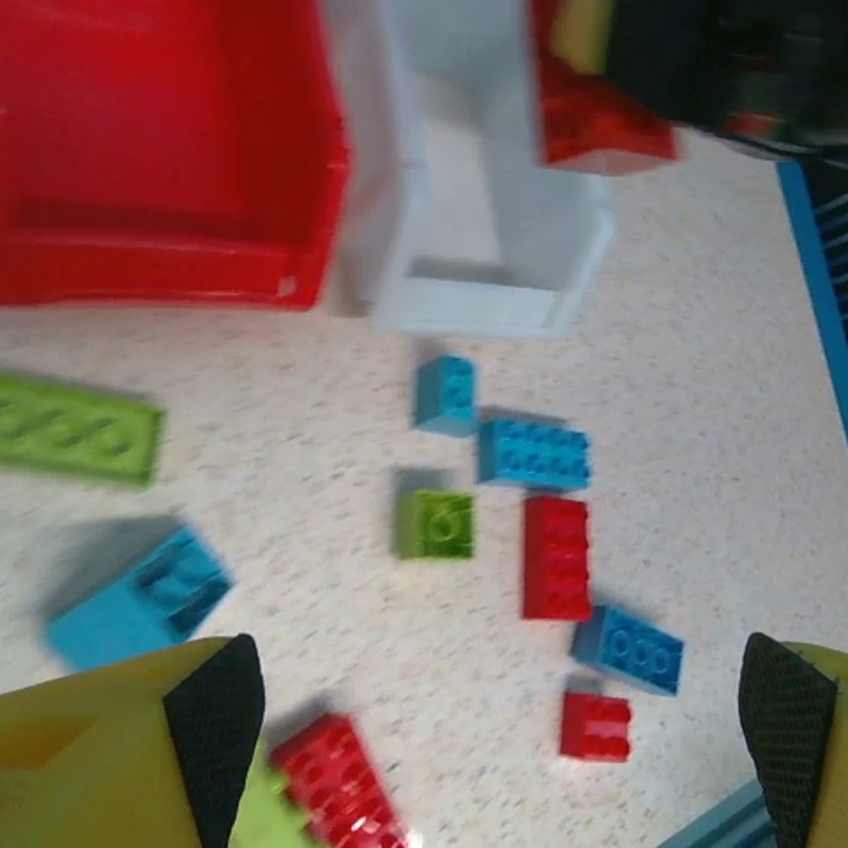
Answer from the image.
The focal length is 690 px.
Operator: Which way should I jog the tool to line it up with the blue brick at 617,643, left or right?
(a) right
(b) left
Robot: (a) right
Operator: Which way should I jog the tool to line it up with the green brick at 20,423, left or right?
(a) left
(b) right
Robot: (a) left
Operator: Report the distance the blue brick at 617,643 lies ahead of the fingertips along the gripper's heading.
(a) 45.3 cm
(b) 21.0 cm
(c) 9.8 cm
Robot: (b) 21.0 cm
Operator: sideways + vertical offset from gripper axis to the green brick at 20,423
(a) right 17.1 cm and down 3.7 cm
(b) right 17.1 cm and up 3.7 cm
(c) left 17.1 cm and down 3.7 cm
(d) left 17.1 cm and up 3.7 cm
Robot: (c) left 17.1 cm and down 3.7 cm
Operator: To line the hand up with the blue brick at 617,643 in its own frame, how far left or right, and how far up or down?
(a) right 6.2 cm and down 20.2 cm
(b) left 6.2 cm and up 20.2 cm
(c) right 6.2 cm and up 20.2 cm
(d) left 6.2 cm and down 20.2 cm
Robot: (a) right 6.2 cm and down 20.2 cm
